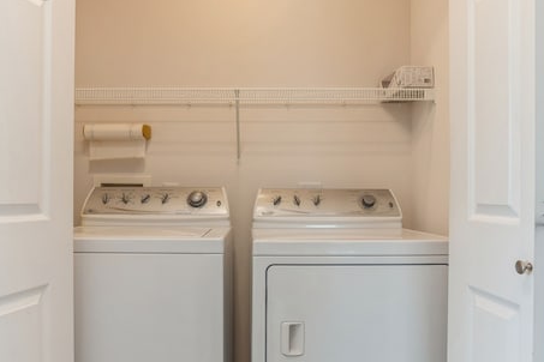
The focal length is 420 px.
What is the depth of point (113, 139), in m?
2.210
